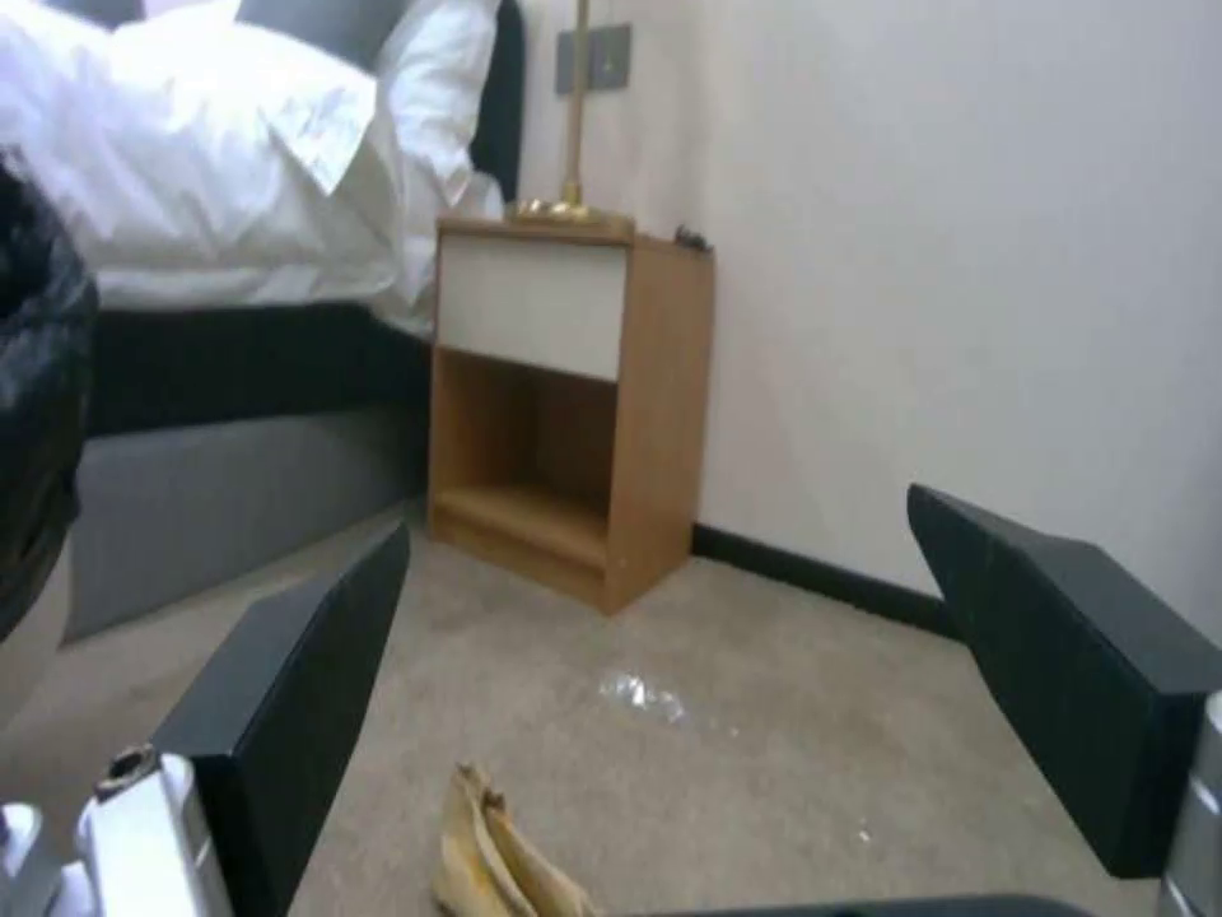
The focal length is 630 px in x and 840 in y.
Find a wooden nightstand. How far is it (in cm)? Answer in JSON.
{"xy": [574, 329], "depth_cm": 94.5}
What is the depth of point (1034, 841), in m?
0.63
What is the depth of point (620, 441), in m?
0.94
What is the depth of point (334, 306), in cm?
101.4
